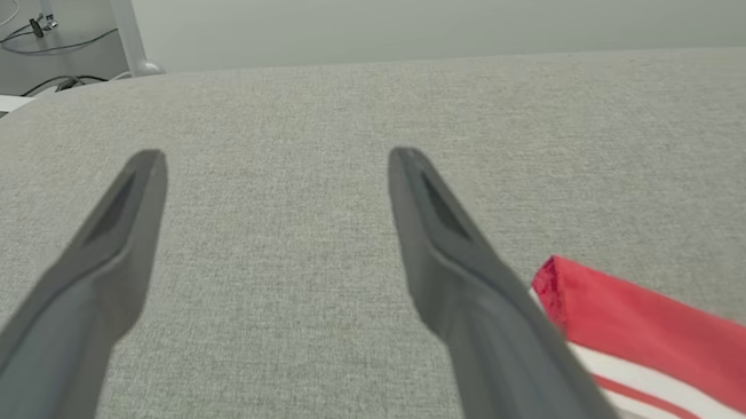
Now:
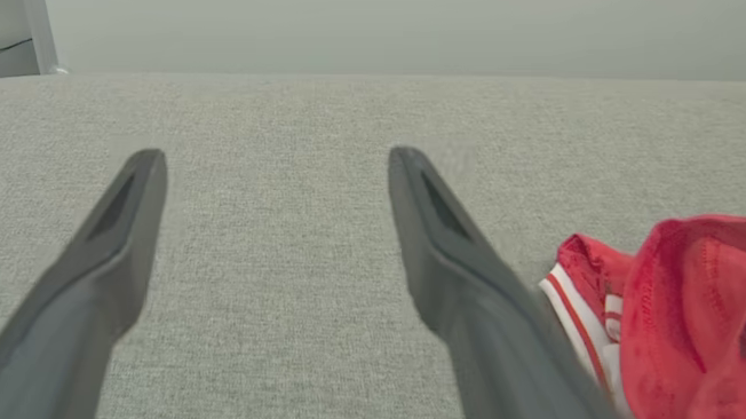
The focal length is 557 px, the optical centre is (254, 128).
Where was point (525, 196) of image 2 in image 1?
[714, 210]
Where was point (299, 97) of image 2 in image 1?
[414, 92]
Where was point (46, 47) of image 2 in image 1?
[133, 43]
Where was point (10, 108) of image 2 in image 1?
[106, 119]
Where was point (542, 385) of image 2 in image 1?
on the gripper
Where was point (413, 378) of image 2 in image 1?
out of view
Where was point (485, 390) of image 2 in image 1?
on the gripper
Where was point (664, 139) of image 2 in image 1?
out of view
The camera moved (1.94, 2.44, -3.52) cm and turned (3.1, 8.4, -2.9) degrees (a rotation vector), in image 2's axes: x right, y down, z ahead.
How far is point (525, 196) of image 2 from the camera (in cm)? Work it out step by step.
In image 1: (714, 210)
Lens distortion: too large to triangulate
Depth ≈ 31.7 cm
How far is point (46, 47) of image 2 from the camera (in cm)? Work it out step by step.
In image 1: (133, 43)
Lens distortion: small
With the camera's turn undone = (133, 43) rotated by (-3.1, -8.4, 2.9) degrees = (49, 62)
Shift in y = 62 - 47 = 15 px
Pixels from centre = 62 - 128 = -66 px
Depth = (focal length × move down - pixels from centre × move ahead) / shift = (557 × 2.44 - (-66) × (-3.52)) / 15 = (1359.08 - 232.32) / 15 = 1126.76 / 15 = 75.1 cm
